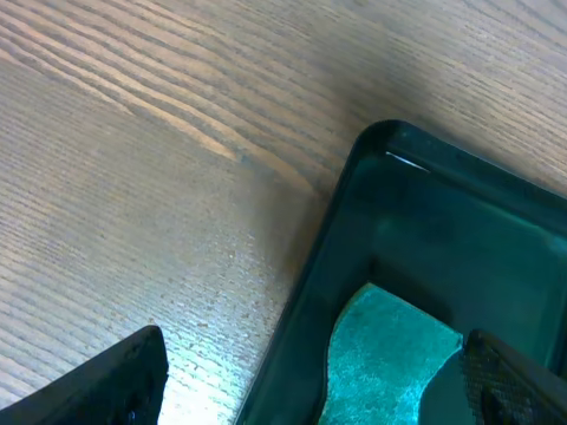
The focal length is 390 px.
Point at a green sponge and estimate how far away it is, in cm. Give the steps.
Location: (391, 347)
Edge pixels: (330, 344), (421, 396)
Apparent span = sqrt((421 - 330)**2 + (396 - 344)**2) = 105 px
Physical span ~ 5.9 cm
Depth = focal length * physical span / apparent span = 390 * 5.9 / 105 = 21.9 cm
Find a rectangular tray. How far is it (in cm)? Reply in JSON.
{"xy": [509, 261], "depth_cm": 26.2}
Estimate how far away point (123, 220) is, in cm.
23.9
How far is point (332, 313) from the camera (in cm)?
24.3
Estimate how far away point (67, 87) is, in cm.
25.0
